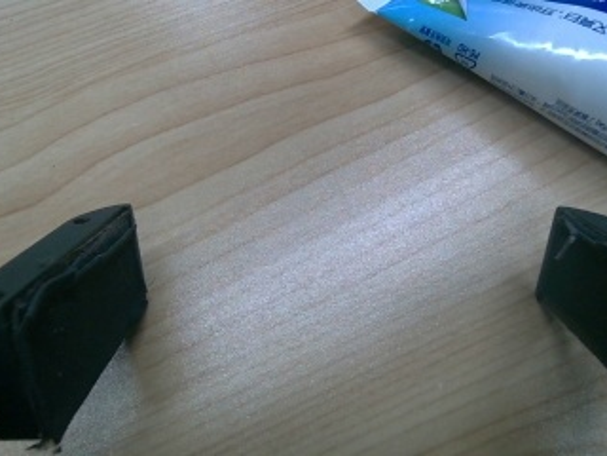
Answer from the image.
I need to know which of the point at (499, 107) and the tube at (577, 57) is farther from the camera.
Answer:
the point at (499, 107)
What's the straight distance from the tube at (577, 57) over to the point at (312, 103)?
Answer:
about 0.069 meters
i need the depth for the point at (312, 103)
Answer:
about 0.121 meters
